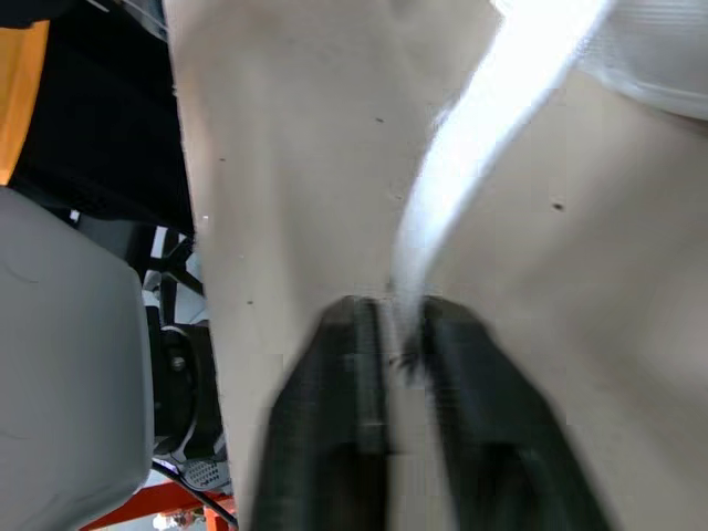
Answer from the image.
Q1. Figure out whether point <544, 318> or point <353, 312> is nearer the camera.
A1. point <353, 312>

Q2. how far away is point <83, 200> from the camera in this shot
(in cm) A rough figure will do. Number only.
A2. 57

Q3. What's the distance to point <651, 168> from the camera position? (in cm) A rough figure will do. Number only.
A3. 10

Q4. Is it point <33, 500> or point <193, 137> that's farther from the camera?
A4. point <193, 137>

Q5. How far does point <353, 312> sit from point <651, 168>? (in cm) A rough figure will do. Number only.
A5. 8

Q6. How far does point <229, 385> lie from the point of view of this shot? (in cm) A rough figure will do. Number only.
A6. 18

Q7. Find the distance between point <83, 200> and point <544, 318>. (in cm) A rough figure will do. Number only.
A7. 62

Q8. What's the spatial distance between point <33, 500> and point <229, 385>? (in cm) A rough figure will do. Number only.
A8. 7

